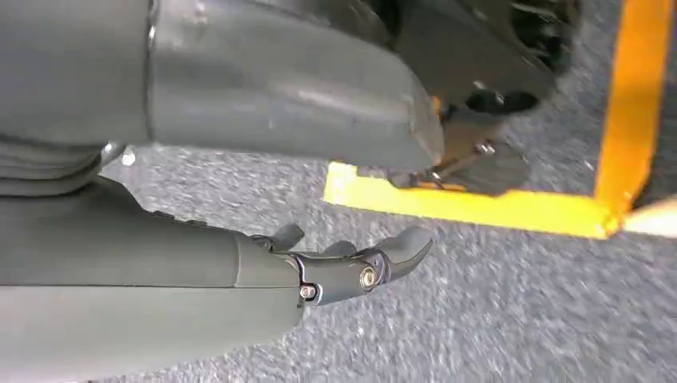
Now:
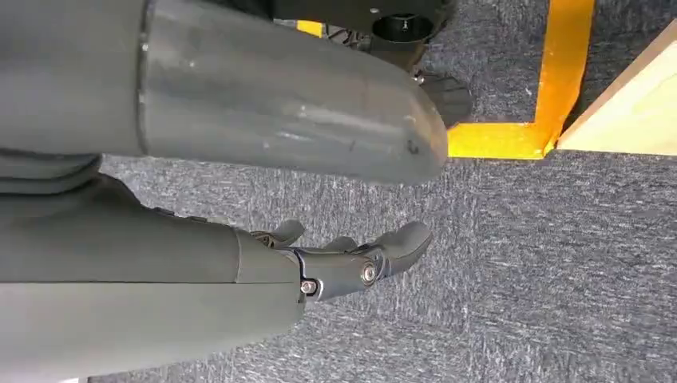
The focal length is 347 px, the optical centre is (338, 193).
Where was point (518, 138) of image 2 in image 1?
[576, 212]
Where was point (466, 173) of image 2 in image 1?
[517, 245]
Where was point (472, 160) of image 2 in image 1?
[524, 232]
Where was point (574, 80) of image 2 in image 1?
[640, 157]
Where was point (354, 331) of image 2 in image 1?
out of view
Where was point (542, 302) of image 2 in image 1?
out of view
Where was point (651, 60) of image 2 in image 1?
out of view
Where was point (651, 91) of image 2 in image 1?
out of view
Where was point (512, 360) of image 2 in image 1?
out of view
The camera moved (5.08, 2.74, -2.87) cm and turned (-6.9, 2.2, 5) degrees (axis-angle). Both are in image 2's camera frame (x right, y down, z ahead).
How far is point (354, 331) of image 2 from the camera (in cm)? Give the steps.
Match in image 1: out of view, so can't triangulate
Estimated depth ≈ 70.2 cm
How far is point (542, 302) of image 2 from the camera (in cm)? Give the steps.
Match in image 1: out of view, so can't triangulate
Estimated depth ≈ 57.4 cm
